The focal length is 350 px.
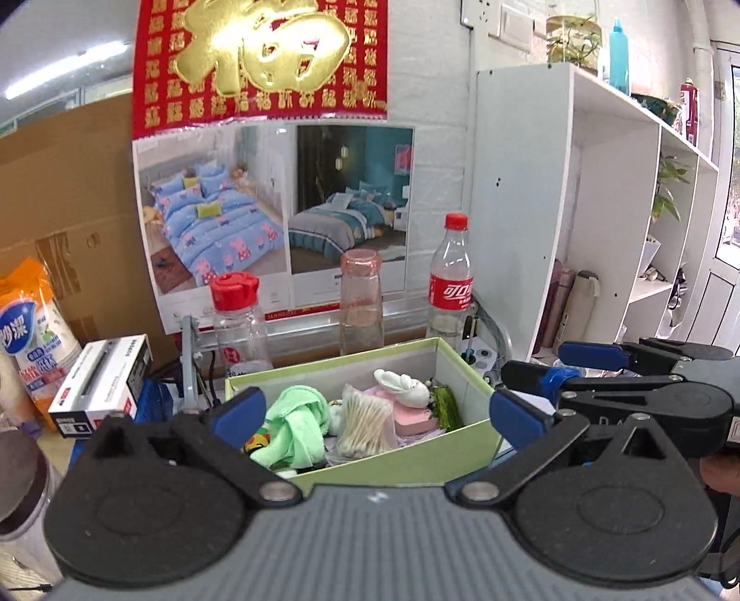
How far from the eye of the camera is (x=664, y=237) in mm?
712

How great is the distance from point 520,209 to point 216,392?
0.516 m

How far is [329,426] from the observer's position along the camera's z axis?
35.8cm

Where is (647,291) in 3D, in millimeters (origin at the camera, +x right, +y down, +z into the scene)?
(650, -38, 659)

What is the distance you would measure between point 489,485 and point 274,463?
27.1 centimetres

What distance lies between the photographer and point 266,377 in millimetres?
377

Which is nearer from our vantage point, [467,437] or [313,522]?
[313,522]

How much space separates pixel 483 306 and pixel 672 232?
71.9 centimetres

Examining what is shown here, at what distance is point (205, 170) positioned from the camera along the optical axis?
0.377 m

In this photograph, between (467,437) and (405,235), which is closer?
(467,437)

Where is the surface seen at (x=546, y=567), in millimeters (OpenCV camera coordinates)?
(25, 40, 37)

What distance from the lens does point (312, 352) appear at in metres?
0.502

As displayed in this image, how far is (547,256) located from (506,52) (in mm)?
388

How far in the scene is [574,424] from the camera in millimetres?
82

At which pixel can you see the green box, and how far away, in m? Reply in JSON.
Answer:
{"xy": [407, 458], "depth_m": 0.288}

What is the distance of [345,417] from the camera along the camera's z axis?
354mm

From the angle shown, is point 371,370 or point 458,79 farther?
point 458,79

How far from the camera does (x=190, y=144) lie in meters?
0.355
